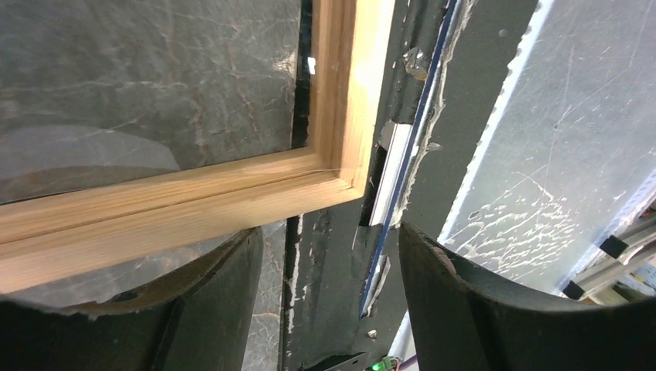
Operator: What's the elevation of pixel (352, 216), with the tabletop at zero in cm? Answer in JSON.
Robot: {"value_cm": 0.0}
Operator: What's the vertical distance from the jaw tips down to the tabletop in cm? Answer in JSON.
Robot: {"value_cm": 2.6}
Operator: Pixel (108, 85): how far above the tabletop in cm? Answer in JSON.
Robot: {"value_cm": 0.0}
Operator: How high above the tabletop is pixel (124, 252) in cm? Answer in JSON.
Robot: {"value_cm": 1.6}
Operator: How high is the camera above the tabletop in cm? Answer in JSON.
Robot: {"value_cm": 12.0}
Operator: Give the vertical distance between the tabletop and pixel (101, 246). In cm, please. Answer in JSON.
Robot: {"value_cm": 1.6}
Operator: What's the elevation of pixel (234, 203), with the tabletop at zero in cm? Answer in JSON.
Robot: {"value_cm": 1.5}
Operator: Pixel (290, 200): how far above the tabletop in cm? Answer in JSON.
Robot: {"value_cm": 1.6}
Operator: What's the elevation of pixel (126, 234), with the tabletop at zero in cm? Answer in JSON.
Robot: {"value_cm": 1.6}
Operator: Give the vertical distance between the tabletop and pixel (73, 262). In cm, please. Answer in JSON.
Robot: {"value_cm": 1.6}
